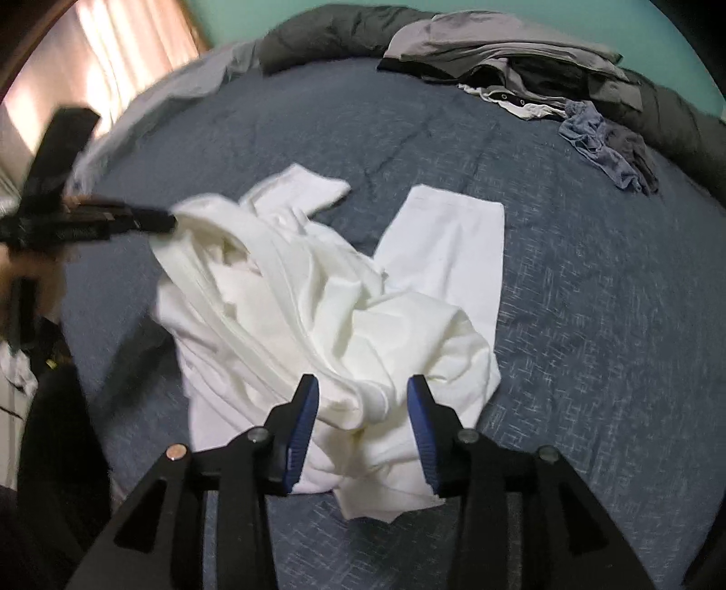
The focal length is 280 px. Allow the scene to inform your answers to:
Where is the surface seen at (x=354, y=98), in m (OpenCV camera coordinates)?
(-0.018, -0.442, 0.452)

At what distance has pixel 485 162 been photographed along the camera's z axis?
0.310 metres

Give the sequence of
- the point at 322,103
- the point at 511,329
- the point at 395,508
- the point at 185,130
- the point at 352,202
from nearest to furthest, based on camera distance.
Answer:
1. the point at 395,508
2. the point at 511,329
3. the point at 352,202
4. the point at 322,103
5. the point at 185,130

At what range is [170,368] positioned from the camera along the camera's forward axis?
9.37 inches

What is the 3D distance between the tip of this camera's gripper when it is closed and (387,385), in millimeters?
20

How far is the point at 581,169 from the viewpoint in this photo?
0.290 metres

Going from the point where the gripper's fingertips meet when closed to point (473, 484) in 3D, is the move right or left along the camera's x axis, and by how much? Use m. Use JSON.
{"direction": "right", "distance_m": 0.027}

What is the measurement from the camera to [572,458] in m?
0.152

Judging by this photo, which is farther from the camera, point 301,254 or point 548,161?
point 548,161

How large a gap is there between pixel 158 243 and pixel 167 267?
0.105 feet

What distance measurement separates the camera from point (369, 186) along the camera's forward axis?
12.13 inches

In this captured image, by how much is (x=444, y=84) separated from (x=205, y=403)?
725mm

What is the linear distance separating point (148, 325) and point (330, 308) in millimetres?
263

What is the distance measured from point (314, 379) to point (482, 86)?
65.9 centimetres

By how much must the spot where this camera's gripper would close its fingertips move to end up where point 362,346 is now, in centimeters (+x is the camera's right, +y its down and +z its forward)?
(-0.1, -1.7, 3.3)

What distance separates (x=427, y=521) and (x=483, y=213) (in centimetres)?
28.9

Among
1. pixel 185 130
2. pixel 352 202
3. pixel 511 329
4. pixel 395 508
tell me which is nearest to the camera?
pixel 395 508

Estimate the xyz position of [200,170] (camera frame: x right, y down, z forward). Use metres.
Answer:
(-0.304, -0.266, 0.410)

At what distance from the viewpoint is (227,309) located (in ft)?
0.568

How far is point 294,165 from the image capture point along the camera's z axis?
33.3 cm

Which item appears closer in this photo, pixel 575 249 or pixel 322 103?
pixel 575 249

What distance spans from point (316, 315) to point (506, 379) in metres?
0.155

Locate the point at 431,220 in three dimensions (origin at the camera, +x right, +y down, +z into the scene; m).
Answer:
(0.071, -0.094, 0.270)

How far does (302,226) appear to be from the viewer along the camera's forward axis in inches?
10.18

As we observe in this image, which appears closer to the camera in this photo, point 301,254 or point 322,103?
point 301,254

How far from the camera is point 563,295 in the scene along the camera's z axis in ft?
0.711

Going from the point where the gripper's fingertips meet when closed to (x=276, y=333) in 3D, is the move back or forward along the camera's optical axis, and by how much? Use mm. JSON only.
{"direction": "forward", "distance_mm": 37}
